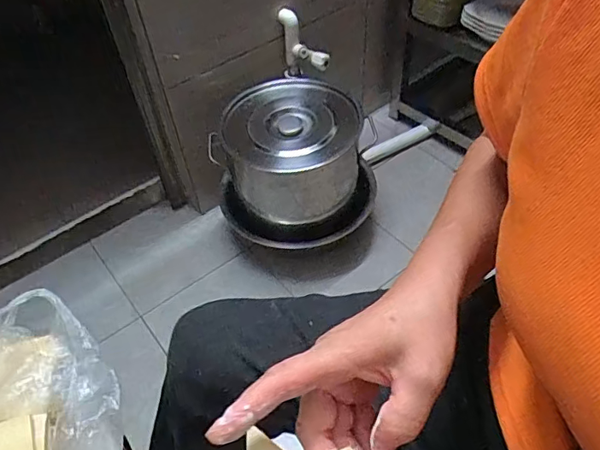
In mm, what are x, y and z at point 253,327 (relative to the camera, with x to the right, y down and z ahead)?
(-47, 104, 509)

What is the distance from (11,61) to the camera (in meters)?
0.972

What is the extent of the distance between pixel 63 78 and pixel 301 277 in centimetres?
69.0

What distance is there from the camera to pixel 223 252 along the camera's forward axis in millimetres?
1300

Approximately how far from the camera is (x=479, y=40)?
1260 mm

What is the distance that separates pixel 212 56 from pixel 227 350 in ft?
2.749

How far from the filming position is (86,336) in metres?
0.463

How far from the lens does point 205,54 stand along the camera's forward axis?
1124 mm

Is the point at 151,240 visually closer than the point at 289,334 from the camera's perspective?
No

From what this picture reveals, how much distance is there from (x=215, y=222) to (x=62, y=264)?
1.399 feet

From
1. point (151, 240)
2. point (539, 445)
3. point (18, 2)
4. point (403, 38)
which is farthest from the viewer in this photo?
point (403, 38)

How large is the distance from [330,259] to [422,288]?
3.010ft

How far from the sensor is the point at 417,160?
147.9 cm

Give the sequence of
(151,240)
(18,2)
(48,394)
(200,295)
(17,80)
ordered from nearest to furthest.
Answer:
(48,394) < (18,2) < (17,80) < (200,295) < (151,240)

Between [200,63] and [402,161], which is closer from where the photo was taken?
[200,63]

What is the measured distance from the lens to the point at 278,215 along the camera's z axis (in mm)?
1230

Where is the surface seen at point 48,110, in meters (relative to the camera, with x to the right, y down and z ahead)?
(-0.601, -0.272, 1.192)

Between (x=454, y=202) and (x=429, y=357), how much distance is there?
15.1 cm

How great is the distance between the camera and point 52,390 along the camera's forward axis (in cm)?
44.1

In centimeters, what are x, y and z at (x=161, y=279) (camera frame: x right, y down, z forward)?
(-34.9, 13.7, 126.4)

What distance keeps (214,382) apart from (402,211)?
0.907m

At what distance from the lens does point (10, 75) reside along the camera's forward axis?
1028mm
